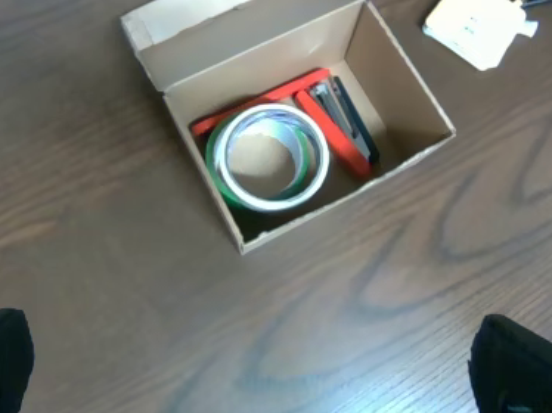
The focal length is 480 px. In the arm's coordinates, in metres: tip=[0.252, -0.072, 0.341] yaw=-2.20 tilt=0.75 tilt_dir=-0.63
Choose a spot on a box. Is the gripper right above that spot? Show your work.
Box: pixel (276, 19)
Going straight down, the gripper lands at: (246, 319)
Gap right in the picture ≈ 0.025 m
Gap up in the picture ≈ 0.257 m
Picture right, in the arm's axes = (cos(yaw), sin(yaw)) = (cos(-2.20), sin(-2.20)) = (-0.589, -0.808)
Picture up, in the arm's axes = (-sin(yaw), cos(yaw)) = (0.808, -0.589)
Move = gap right × picture right + gap up × picture up = 0.025 × (-0.589, -0.808) + 0.257 × (0.808, -0.589) = (0.193, -0.172) m
Target = tip + move = (0.252, -0.072) + (0.193, -0.172) = (0.445, -0.244) m
Distance to move = √(0.193² + (-0.172)²) = 0.259 m
Lined up (within 0.02 m)? 0.259 ≥ 0.02, so no
